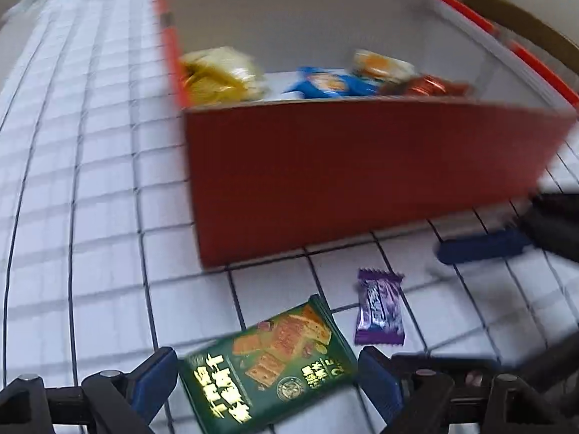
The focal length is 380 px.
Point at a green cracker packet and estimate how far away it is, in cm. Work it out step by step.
Location: (257, 376)
Edge pixels: (246, 329), (288, 415)
Apparent size = sqrt((288 - 246)^2 + (415 - 329)^2) = 96 px
True size ≈ 4.6 cm
Distance from the camera = focal length * true size / apparent size = 380 * 4.6 / 96 = 18.2 cm
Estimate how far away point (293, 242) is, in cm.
21.4
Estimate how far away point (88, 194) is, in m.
0.24
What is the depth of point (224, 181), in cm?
15.4
